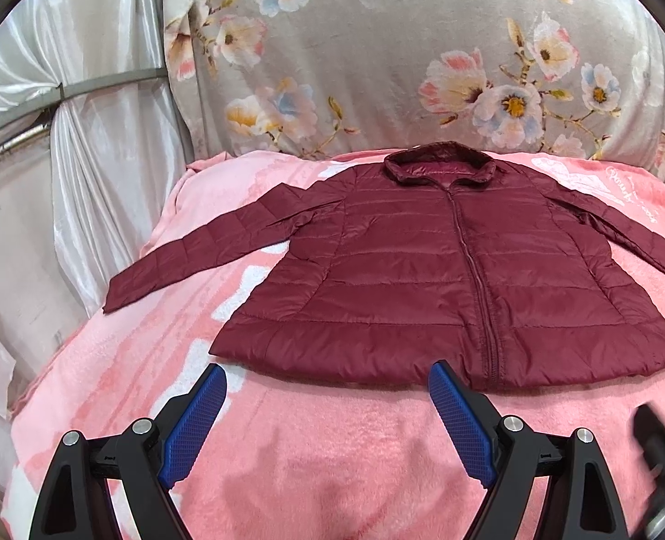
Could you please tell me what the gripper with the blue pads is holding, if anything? Nothing
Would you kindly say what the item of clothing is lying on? A pink blanket
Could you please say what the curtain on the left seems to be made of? Shiny, silky fabric
In this picture, how far from the camera is the spot at (x=373, y=65), in cm? No need to be exact. Say it as you would aloud. fifty-four centimetres
Give me the range from the camera to the maroon puffer jacket at (x=418, y=276). Measure in cm. No need to be exact. Say it as you would aloud. twenty-nine centimetres
Distance of the point at (x=354, y=156) from the lens, in cm? No need to be exact. Say it as you would aloud. seventy-four centimetres
Please tell me the depth of the point at (x=387, y=328) as seen from the camera. Measure in cm. No need to be exact. Say it as you would aloud. twenty-three centimetres
